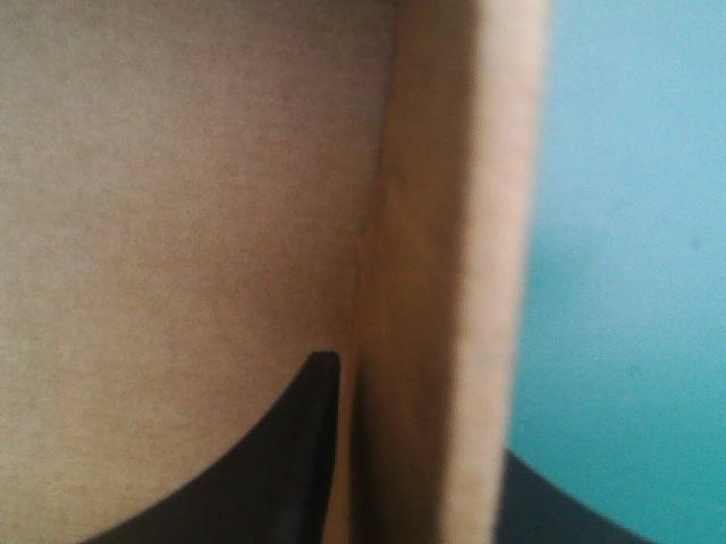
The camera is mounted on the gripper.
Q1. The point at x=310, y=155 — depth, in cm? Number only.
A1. 13

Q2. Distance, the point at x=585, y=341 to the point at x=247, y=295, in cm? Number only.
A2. 9

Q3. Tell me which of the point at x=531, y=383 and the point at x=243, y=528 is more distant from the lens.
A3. point at x=531, y=383

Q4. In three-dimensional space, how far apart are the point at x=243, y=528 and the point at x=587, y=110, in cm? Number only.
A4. 12

